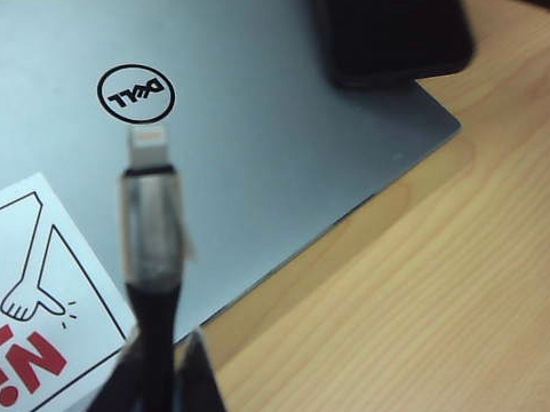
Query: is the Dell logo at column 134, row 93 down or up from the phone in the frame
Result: Down.
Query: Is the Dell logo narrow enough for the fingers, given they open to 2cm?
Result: No.
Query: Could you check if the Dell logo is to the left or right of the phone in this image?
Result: Left.
